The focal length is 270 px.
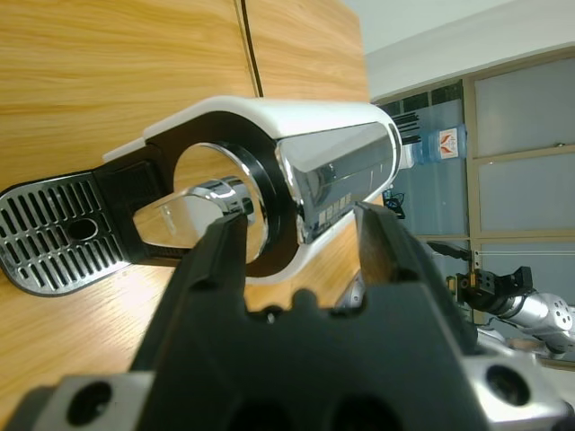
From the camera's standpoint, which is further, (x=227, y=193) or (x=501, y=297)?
(x=501, y=297)

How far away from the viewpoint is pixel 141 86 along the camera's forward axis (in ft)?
0.887

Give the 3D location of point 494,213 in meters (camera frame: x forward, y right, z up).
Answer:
(2.099, 1.590, 0.153)

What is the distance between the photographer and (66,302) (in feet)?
0.709

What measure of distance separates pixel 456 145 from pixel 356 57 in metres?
1.525

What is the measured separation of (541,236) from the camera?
1.999 metres

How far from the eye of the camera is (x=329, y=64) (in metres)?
0.632

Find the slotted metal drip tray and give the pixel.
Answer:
(58, 237)

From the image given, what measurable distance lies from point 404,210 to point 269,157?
252.6 cm

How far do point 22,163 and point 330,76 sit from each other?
0.613 meters

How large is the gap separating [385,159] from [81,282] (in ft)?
0.841

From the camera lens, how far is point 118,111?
252 millimetres

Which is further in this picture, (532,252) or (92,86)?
(532,252)

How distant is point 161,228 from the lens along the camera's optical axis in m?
0.131

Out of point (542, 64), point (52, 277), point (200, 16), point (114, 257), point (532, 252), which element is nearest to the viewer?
point (52, 277)

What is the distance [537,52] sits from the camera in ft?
4.881

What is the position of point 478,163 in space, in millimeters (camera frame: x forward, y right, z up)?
(2035, 1417, 527)

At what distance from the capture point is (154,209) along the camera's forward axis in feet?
0.427
